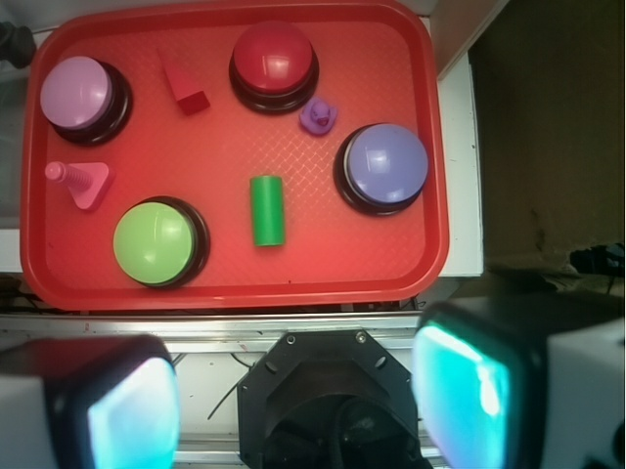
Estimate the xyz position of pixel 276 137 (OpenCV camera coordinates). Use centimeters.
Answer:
(-2.0, -9.6, 30.5)

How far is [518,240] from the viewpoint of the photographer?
308mm

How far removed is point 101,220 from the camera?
29.7 cm

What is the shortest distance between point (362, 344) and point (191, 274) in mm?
159

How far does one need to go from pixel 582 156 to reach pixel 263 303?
0.322m

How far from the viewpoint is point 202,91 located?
0.916 ft

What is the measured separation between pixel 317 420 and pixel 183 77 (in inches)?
11.94

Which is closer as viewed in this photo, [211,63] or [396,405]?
[396,405]

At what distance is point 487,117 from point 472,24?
100mm

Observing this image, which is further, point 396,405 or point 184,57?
point 184,57

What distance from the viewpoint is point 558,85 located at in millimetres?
284

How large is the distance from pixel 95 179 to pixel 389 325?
0.295 metres

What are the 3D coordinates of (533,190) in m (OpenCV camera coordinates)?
(0.237, -0.049, 0.310)

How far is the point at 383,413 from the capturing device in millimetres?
240

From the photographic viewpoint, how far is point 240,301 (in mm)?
285

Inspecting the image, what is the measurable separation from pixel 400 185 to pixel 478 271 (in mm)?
121

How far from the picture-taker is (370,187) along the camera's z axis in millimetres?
272

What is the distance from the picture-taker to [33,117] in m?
0.288

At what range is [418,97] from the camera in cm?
30.7

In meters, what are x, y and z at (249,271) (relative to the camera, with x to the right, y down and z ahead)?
(-0.044, 0.030, 0.299)
